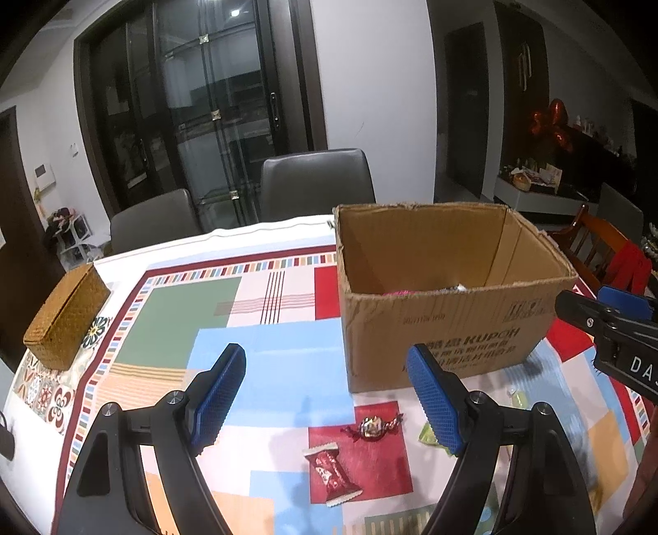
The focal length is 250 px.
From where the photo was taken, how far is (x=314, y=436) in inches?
8.80

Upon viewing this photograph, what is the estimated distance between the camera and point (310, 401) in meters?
0.257

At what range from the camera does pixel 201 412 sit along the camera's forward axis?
0.218ft

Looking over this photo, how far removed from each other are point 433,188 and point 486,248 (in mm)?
1181

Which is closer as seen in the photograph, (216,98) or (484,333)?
(484,333)

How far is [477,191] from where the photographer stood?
7.862 ft

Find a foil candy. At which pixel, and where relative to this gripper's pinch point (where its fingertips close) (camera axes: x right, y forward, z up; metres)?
(372,426), offset (0.045, 0.082, -0.106)

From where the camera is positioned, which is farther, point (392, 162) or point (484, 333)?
point (392, 162)

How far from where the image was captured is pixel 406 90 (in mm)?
952

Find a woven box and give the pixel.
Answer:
(66, 317)

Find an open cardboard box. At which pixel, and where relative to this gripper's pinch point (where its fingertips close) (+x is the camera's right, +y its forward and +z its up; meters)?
(448, 338), offset (0.102, 0.058, -0.013)

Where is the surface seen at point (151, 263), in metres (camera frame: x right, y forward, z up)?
(-0.454, 0.546, 0.043)

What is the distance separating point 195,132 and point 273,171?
81.0cm

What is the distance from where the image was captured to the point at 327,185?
0.810m

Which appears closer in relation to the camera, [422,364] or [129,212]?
[422,364]

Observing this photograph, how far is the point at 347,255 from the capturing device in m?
0.310

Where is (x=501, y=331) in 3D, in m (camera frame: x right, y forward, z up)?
(0.160, 0.188, -0.047)

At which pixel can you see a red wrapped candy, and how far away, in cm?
(333, 473), 17.8 cm

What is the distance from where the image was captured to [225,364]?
93 mm

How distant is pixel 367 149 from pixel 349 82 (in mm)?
373

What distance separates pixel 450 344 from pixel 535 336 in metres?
0.118
